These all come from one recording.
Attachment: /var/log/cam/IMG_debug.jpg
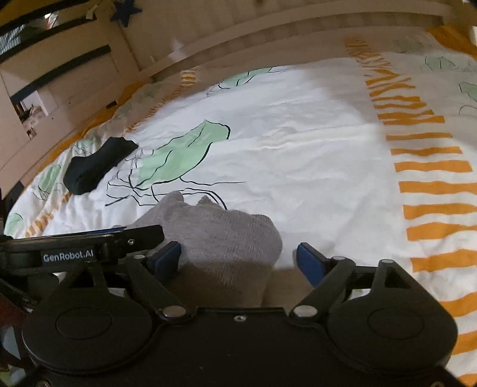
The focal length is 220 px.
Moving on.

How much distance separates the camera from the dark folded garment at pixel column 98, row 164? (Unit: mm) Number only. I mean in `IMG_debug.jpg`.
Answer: 515
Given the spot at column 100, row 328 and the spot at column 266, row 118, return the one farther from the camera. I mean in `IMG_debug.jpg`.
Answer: spot at column 266, row 118
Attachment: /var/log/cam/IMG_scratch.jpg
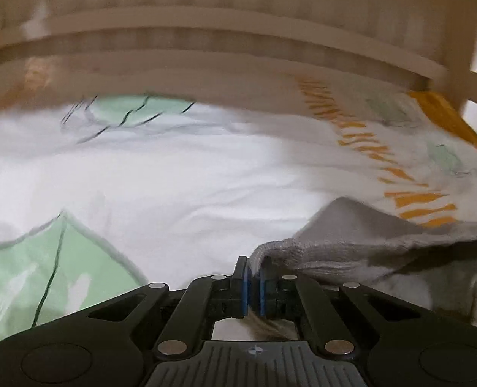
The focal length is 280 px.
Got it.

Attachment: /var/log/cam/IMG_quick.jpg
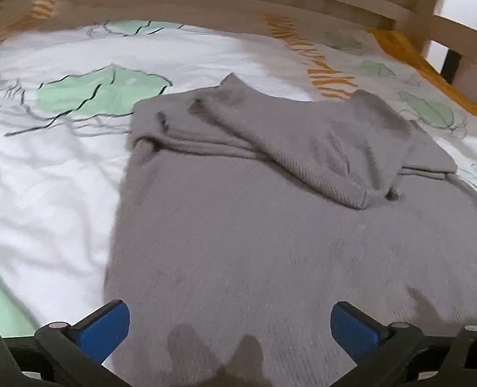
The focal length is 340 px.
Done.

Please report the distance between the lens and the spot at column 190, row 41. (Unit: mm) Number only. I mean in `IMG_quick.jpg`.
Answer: 684
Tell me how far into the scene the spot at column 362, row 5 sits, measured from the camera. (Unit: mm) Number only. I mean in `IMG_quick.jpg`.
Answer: 1091
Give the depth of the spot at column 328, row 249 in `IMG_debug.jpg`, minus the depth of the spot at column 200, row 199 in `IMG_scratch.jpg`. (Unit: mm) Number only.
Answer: -152
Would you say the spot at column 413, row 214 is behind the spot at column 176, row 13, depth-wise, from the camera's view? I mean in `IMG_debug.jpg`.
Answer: Nope
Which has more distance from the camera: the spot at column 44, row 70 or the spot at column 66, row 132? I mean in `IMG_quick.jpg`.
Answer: spot at column 44, row 70
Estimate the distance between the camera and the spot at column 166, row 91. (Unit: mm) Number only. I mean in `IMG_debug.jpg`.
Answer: 1016
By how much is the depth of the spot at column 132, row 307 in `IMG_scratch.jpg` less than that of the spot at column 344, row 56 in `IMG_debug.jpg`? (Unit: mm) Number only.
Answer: 484
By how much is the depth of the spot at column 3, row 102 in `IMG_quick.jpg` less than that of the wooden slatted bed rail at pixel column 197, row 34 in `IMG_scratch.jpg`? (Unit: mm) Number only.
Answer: 372
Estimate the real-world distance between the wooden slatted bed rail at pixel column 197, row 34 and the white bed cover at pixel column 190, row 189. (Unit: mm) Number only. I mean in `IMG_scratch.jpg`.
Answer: 662
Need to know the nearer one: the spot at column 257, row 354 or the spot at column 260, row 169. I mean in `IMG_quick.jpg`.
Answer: spot at column 257, row 354
